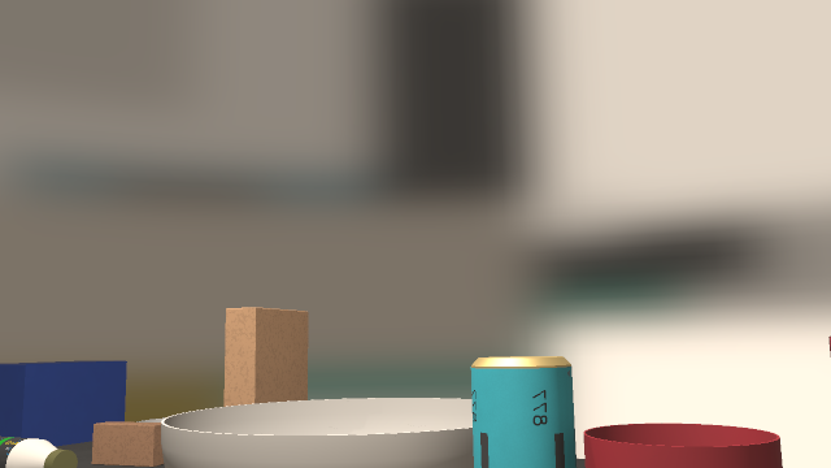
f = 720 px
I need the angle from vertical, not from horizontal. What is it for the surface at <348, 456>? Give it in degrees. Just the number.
3
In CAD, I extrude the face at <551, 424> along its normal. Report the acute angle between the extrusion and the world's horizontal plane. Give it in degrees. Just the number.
0
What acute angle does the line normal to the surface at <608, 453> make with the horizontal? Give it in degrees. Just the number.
0
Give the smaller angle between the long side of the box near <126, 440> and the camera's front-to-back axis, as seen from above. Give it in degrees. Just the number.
71
